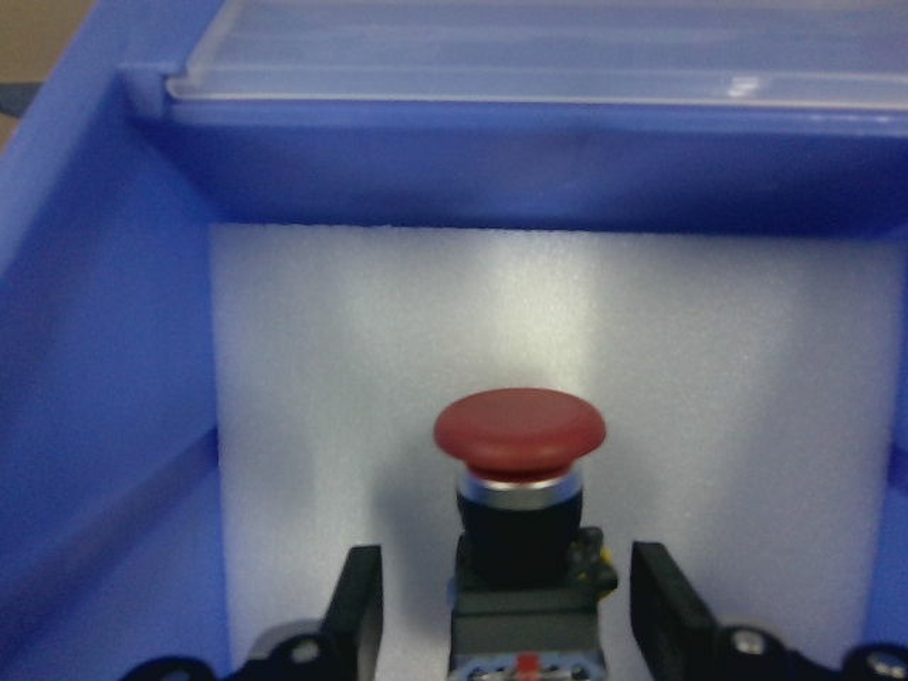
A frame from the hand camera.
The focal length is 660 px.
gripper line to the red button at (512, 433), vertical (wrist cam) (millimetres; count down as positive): -40
